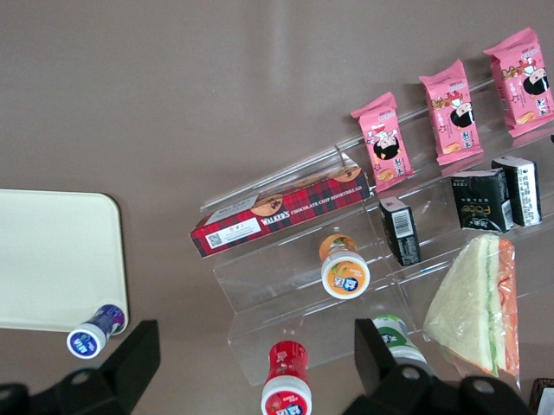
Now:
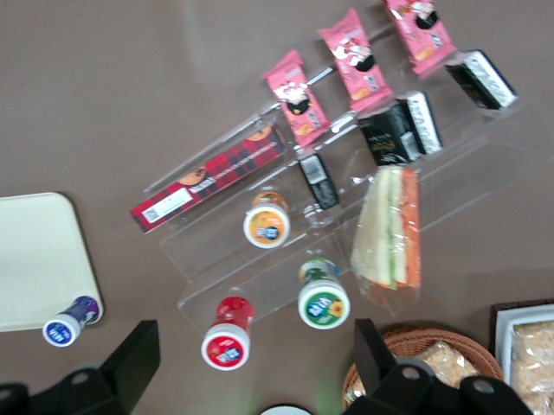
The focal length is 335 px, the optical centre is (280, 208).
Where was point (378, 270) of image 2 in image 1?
[478, 350]
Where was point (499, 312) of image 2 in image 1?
[545, 388]
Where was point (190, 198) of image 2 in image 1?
[259, 229]
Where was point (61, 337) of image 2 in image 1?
[85, 349]
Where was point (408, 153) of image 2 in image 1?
[505, 222]
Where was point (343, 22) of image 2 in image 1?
[446, 72]
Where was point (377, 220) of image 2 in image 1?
[475, 292]
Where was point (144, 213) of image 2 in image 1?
[206, 237]
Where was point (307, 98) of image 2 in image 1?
[396, 144]
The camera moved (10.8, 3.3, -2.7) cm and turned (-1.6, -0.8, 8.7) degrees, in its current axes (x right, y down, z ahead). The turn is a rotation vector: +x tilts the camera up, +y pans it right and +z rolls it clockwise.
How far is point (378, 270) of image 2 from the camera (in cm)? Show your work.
Same point in image 1: (478, 350)
Lens distortion: small
With the camera's turn undone = (478, 350) rotated by (1.6, 0.8, -8.7) degrees = (501, 309)
Parallax in x = 501 - 378 = 123 px
Pixels from centre = 501 - 280 = 221 px
Depth = (focal length * move right - pixels from centre * move ahead) / parallax = (335 * 10.8 - 221 * (-2.7)) / 123 = (3618 - (-596.7)) / 123 = 4214.7 / 123 = 34.3 cm
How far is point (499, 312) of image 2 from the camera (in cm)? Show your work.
Same point in image 1: (545, 388)
Lens distortion: small
With the camera's turn undone = (545, 388) rotated by (1.6, 0.8, -8.7) degrees = (573, 336)
Parallax in x = 573 - 499 = 74 px
Pixels from centre = 573 - 280 = 293 px
Depth = (focal length * move right - pixels from centre * move ahead) / parallax = (335 * 10.8 - 293 * (-2.7)) / 74 = (3618 - (-791.1)) / 74 = 4409.1 / 74 = 59.6 cm
